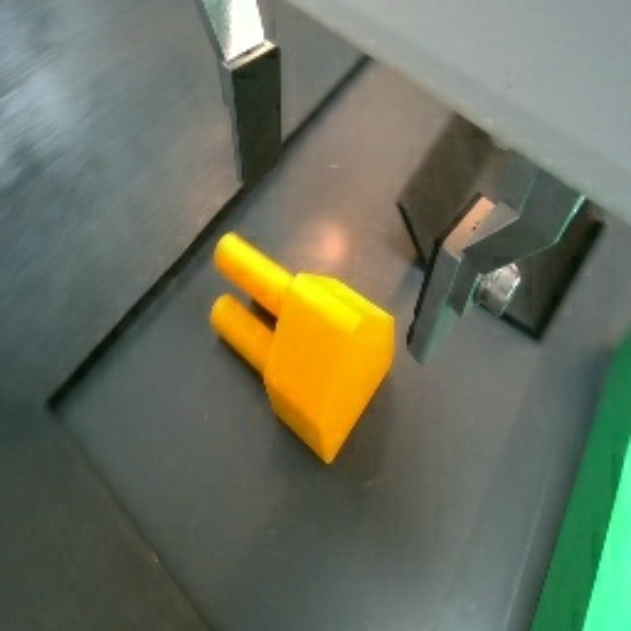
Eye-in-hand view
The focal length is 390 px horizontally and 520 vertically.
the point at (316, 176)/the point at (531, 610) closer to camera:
point at (531, 610)
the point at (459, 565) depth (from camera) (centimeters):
19
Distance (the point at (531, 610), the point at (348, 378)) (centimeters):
11
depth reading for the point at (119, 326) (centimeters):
26
